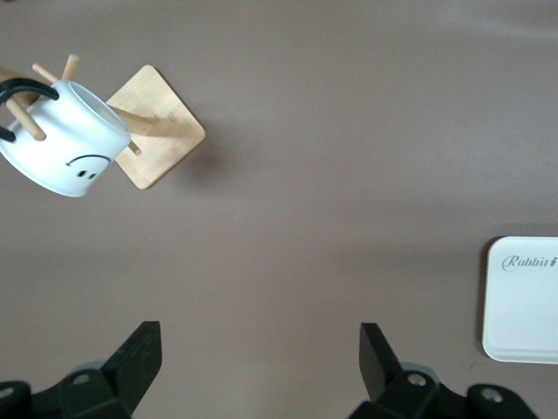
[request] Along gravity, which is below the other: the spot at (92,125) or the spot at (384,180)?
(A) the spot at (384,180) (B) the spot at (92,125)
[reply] A
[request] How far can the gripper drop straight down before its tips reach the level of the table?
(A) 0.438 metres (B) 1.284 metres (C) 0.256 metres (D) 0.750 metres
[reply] A
